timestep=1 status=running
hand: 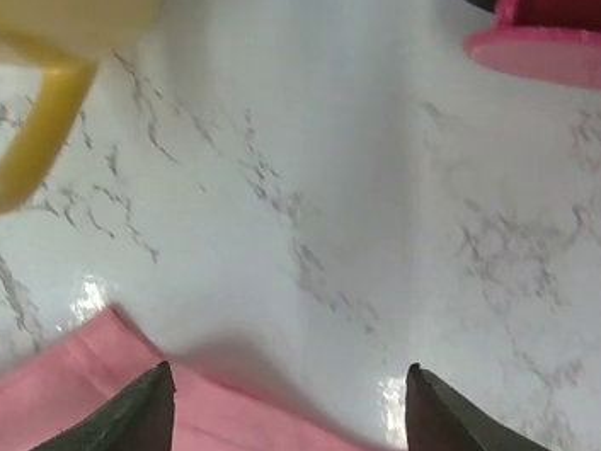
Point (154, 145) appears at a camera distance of 222 millimetres.
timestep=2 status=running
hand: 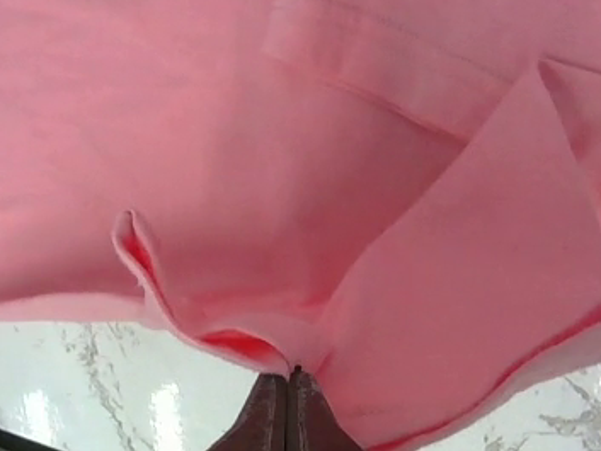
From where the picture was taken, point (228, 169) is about 278 millimetres away.
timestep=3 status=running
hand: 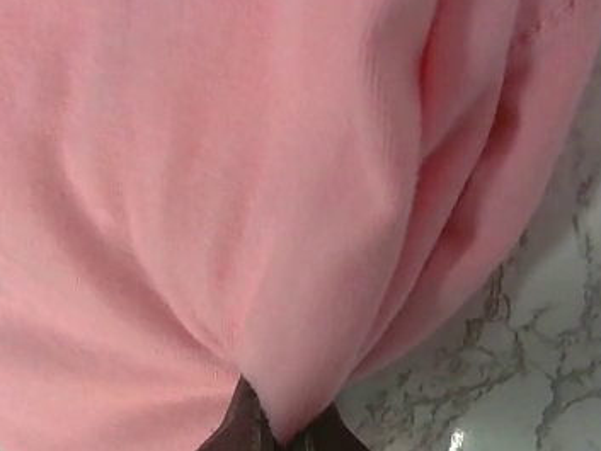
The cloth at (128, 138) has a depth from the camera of 143 millimetres.
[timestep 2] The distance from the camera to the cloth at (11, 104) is 313 millimetres.
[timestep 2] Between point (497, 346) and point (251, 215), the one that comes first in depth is point (497, 346).
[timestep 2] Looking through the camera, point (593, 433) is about 255 millimetres away.
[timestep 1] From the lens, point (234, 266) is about 223 millimetres away.
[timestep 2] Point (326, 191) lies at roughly 264 millimetres from the camera.
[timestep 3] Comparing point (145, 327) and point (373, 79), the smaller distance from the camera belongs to point (373, 79).
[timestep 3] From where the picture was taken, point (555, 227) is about 107 millimetres away.
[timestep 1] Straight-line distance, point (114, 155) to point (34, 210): 33 millimetres.
